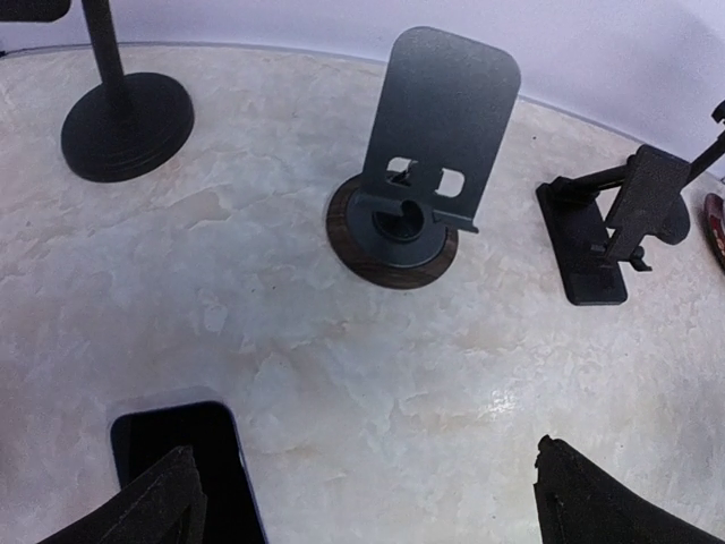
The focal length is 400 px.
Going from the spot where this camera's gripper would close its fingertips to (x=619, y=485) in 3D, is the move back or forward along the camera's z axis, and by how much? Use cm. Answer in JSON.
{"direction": "back", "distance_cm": 3.0}

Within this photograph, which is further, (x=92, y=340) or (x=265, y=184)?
(x=265, y=184)

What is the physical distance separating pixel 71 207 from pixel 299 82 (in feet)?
0.710

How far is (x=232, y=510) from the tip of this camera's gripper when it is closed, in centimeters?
12.4

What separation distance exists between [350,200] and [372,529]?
0.678ft

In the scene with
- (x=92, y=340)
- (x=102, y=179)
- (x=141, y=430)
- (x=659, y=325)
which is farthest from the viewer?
(x=659, y=325)

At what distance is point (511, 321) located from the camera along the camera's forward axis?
266 mm

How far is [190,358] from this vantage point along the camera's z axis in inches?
8.25

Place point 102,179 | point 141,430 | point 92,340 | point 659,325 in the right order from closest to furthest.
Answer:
point 141,430
point 92,340
point 102,179
point 659,325

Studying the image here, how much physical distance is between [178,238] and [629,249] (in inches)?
12.97

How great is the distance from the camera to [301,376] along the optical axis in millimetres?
220

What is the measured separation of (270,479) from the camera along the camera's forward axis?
0.626 ft

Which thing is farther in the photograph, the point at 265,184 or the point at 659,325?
the point at 659,325

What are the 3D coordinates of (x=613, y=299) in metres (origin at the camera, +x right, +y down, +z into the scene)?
(0.209, 0.023, 0.290)

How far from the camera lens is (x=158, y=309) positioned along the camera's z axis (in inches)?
8.51

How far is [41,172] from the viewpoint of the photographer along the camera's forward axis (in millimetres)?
233

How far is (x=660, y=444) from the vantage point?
249 mm

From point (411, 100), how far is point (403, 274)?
0.111 meters

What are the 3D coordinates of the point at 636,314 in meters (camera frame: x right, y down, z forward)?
(0.243, 0.037, 0.300)

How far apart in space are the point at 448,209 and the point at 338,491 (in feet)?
0.548

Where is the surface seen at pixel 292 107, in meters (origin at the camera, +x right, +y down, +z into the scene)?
(-0.059, -0.137, 0.310)

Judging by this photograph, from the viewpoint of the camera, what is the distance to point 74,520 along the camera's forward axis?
0.150 m

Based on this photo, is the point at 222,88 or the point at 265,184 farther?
the point at 222,88

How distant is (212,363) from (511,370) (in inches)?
7.42

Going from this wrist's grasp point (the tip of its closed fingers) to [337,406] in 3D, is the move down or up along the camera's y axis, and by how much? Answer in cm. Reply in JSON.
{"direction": "down", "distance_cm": 2.5}

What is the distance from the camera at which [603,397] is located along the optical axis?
0.256 metres

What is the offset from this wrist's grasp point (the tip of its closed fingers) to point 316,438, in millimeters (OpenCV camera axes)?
(-27, 40, 112)
